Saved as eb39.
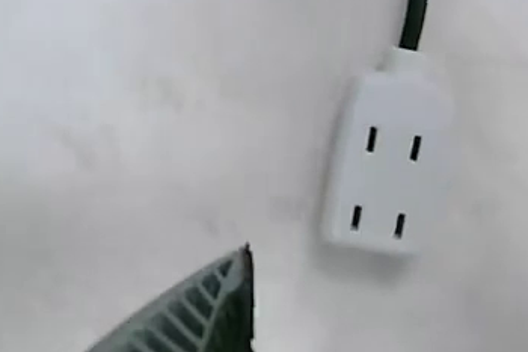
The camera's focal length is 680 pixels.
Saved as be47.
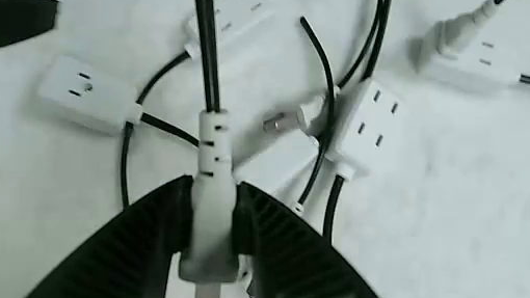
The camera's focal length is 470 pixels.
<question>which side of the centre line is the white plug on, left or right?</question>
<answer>left</answer>
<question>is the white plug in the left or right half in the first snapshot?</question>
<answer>right</answer>
